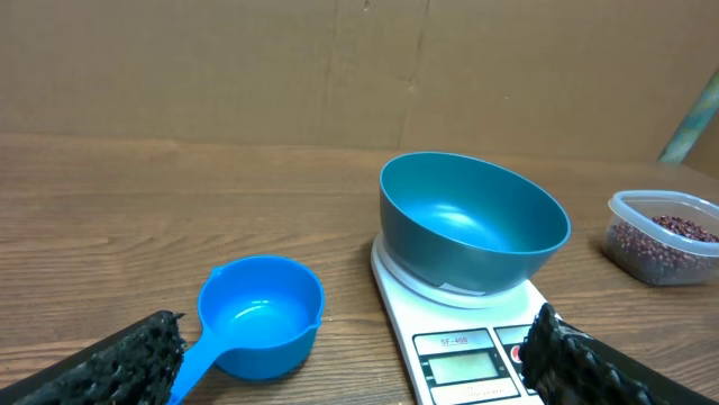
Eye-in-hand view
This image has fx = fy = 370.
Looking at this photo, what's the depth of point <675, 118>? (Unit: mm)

I'd say 813 mm.

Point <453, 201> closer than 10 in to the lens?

nope

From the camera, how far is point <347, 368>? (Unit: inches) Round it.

11 in or so.

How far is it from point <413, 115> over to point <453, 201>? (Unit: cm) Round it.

approx 29 cm

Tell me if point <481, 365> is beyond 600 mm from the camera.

nope

